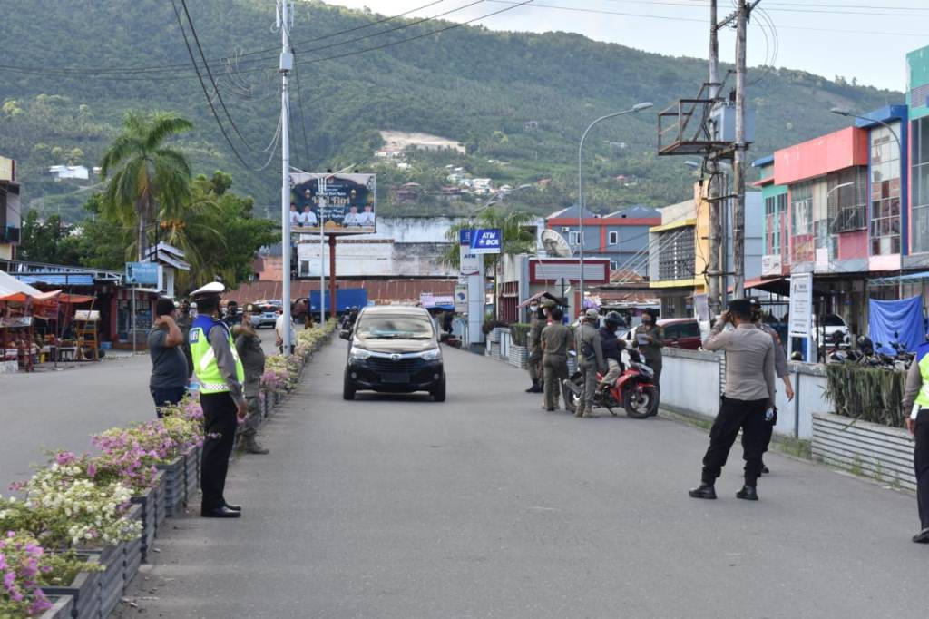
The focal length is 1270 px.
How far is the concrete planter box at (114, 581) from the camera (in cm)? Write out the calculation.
Endpoints: (112, 547), (109, 618)
Physical size ~ 36.7 cm
Size in pixels = sqrt((112 - 109)**2 + (618 - 547)**2) = 71 px
Depth = focal length * physical size / size in pixels = 1270 * 36.7 / 71 = 656.5 cm
